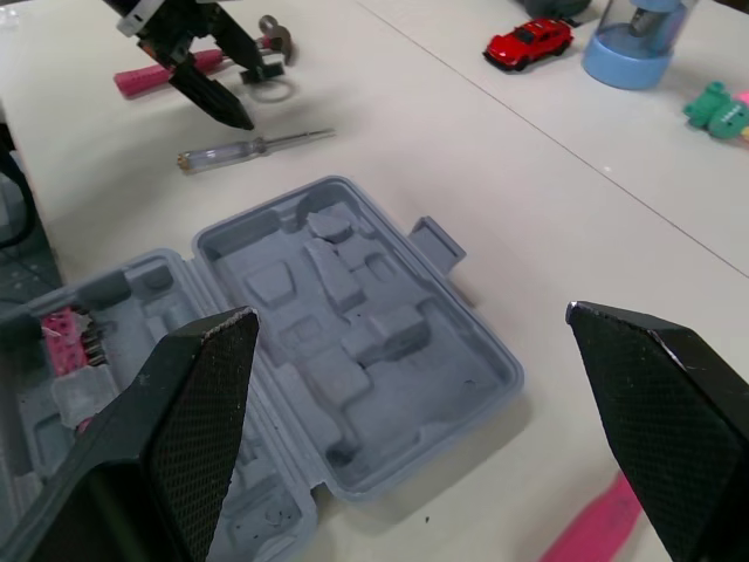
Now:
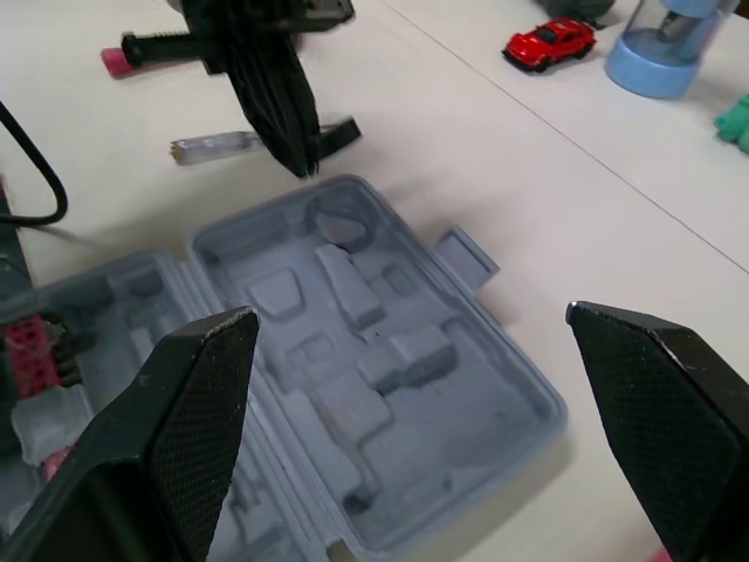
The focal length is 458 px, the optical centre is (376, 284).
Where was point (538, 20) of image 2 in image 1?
[518, 20]
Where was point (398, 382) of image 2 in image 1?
[378, 356]
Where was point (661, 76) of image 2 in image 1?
[634, 68]
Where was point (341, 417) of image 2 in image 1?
[326, 386]
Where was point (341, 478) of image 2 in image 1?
[324, 434]
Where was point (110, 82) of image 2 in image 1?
[122, 102]
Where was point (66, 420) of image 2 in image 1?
[95, 393]
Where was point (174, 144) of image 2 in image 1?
[181, 156]
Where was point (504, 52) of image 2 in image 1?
[485, 53]
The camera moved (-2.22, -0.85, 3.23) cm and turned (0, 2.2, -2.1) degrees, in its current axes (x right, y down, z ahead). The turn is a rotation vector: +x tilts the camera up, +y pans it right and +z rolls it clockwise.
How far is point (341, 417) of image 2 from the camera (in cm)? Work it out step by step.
Match in image 1: (326, 386)
Lens distortion: small
With the camera's turn undone = (326, 386) rotated by (0, -2.2, 2.1) degrees = (304, 384)
Shift in x = 304 - 341 = -37 px
Pixels from centre = 304 - 376 = -72 px
Depth = (focal length * move right - pixels from centre * move ahead) / shift = (458 * (-2.22) - (-72) * 3.23) / (-37) = (-1016.76 - (-232.56)) / (-37) = -784.2 / (-37) = 21.2 cm
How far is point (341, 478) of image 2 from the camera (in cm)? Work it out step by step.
Match in image 1: (324, 434)
Lens distortion: small
With the camera's turn undone = (324, 434) rotated by (0, -2.2, 2.1) degrees = (301, 432)
Shift in y = 432 - 478 = -46 px
Pixels from centre = 432 - 284 = 148 px
Depth = (focal length * move down - pixels from centre * move ahead) / shift = (458 * (-0.85) - 148 * 3.23) / (-46) = (-389.3 - 478.04) / (-46) = -867.34 / (-46) = 18.9 cm
